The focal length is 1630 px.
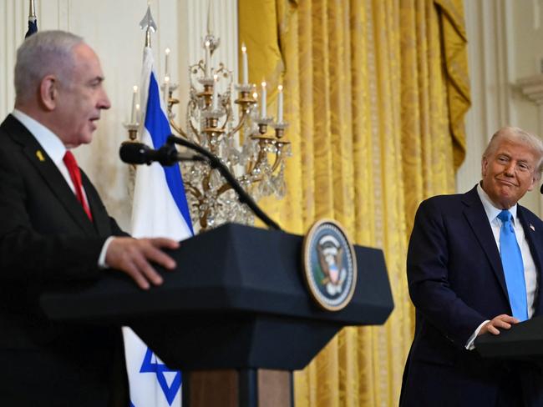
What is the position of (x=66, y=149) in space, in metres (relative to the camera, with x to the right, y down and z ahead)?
(-0.52, -0.14, 4.12)

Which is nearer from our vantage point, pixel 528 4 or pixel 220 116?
pixel 220 116

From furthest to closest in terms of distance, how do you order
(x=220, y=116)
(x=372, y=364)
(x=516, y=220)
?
(x=372, y=364) → (x=220, y=116) → (x=516, y=220)

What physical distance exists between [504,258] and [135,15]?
335 centimetres

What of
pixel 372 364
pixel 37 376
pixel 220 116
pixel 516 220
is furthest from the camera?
pixel 372 364

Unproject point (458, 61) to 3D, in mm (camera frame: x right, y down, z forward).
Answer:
(1426, -1088, 12412)

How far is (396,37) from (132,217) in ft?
14.3

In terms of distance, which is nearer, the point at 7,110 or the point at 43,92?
the point at 43,92

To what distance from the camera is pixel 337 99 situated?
1106 centimetres

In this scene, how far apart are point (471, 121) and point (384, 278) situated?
9.01 metres

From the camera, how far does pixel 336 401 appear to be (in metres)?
10.6

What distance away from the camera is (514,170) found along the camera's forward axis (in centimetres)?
686

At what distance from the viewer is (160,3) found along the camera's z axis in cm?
961

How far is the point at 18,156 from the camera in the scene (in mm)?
3915

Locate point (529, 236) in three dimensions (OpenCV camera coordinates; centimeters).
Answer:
(109, 14, 685)

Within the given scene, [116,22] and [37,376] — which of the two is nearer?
[37,376]

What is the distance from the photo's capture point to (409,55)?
1205 cm

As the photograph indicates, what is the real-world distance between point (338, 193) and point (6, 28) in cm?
347

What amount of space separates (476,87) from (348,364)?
316 cm

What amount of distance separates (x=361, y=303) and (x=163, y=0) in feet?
20.0

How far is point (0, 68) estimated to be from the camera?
802cm

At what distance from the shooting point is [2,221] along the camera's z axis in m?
3.65

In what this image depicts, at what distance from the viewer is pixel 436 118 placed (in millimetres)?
12241
